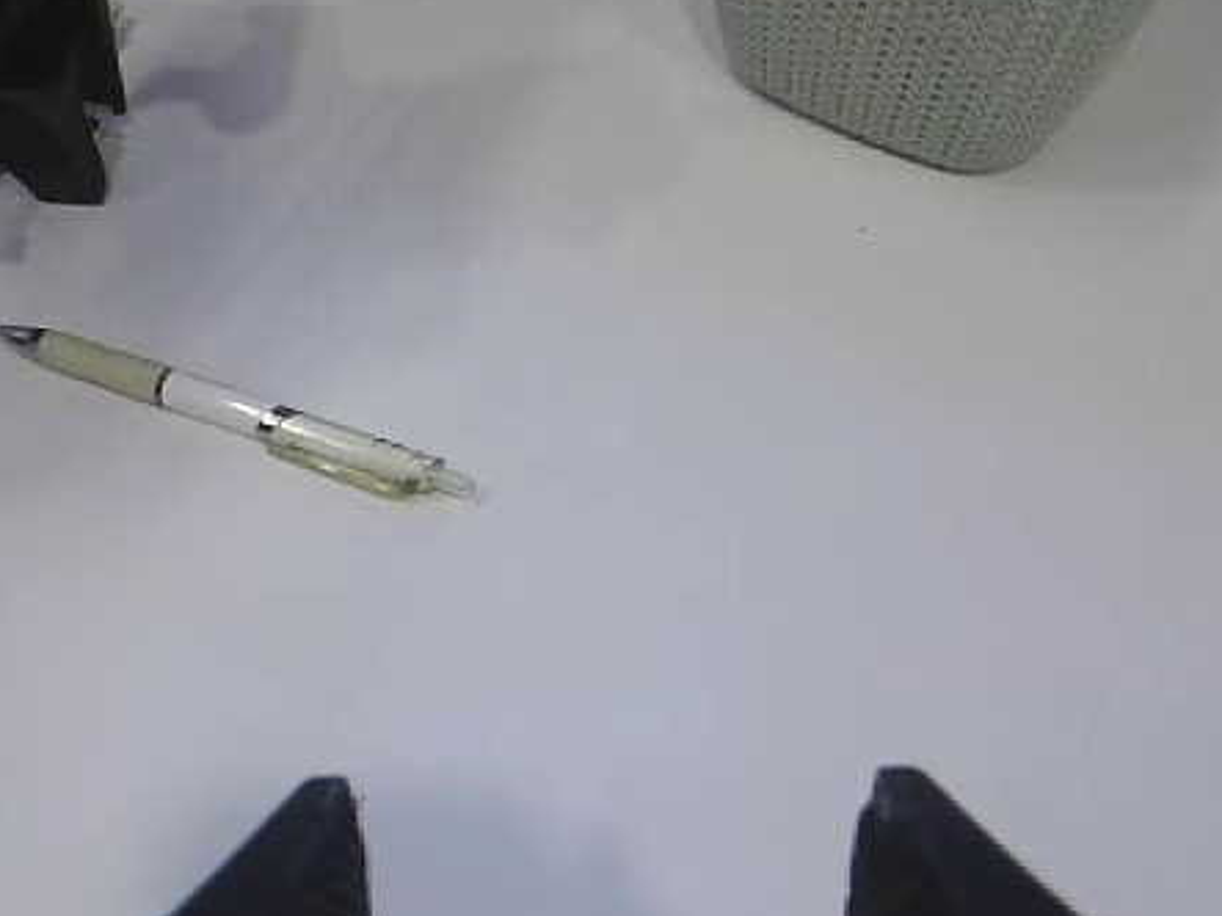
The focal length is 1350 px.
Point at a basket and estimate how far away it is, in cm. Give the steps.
Pixel: (947, 40)
Opposite edges: (726, 45), (1124, 45)
Size in the image = 1124 - 726 = 398 px
True size ~ 13.4 cm
Distance = focal length * true size / size in the image = 1350 * 13.4 / 398 = 45.5 cm
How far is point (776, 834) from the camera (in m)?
0.34
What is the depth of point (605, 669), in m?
0.36
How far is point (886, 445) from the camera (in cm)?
41.4
